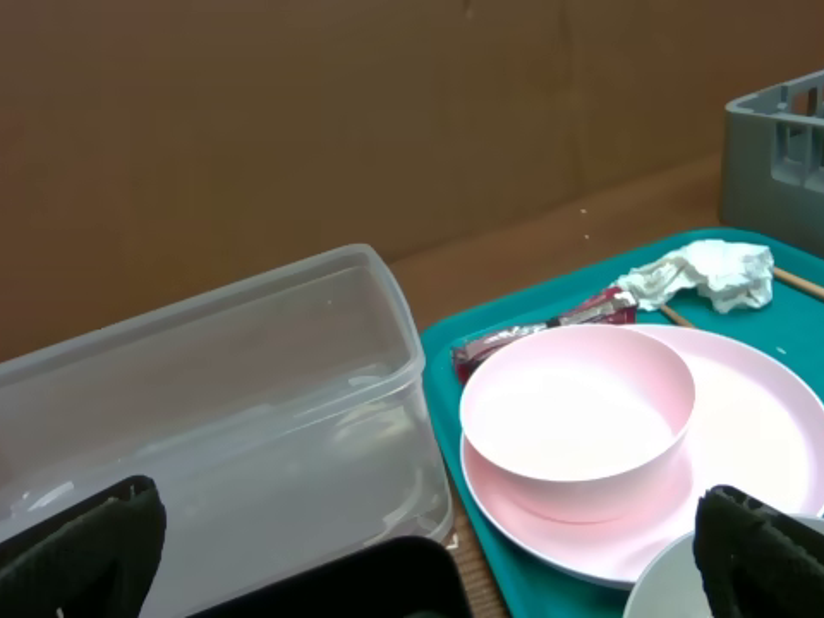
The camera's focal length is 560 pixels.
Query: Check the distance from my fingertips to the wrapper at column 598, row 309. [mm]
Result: roughly 316 mm
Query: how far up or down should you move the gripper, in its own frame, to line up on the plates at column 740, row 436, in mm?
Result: The up/down move of the end effector in its own frame that lines it up with the plates at column 740, row 436 is 114 mm down.
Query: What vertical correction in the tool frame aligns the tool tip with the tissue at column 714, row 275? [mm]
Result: The TCP, moving up or down in the gripper's frame to center on the tissue at column 714, row 275, needs to go 76 mm down.
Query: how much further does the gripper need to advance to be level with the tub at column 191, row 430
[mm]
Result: About 272 mm, forward only.
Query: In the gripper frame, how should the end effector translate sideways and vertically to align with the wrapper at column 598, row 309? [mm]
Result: The sideways and vertical offset from the gripper's axis to the wrapper at column 598, row 309 is 116 mm to the right and 98 mm down.
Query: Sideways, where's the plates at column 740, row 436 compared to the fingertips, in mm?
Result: My estimate is 161 mm to the right.
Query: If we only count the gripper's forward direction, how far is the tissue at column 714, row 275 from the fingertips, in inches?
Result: Approx. 11.3 in.
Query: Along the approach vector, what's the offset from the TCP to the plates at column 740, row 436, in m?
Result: It's 0.160 m.
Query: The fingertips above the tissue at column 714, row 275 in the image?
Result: No.
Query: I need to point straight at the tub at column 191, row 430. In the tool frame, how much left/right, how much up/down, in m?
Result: The alignment correction needed for the tub at column 191, row 430 in gripper coordinates is 0.185 m to the left and 0.198 m down.
